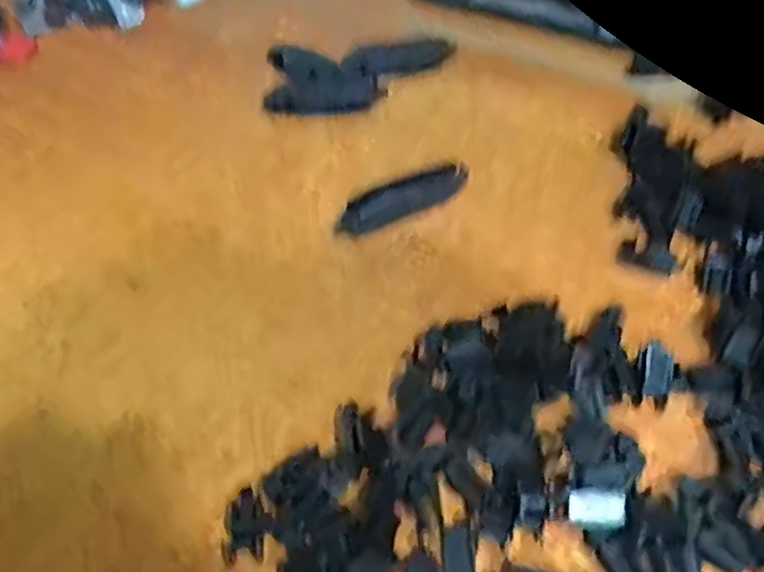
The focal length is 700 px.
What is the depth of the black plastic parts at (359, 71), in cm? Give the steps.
Endpoints: (266, 58), (456, 49)
Actual span ≈ 12.3 cm
Span in the image = √((456 − 266)² + (58 − 49)²) = 190 px
Depth = focal length × actual span ÷ span in the image = 700 × 12.3 ÷ 190 = 45.3 cm
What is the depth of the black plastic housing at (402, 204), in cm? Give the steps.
Endpoints: (335, 227), (469, 170)
Actual span ≈ 7.7 cm
Span in the image = √((469 − 335)² + (227 − 170)²) = 146 px
Depth = focal length × actual span ÷ span in the image = 700 × 7.7 ÷ 146 = 36.9 cm
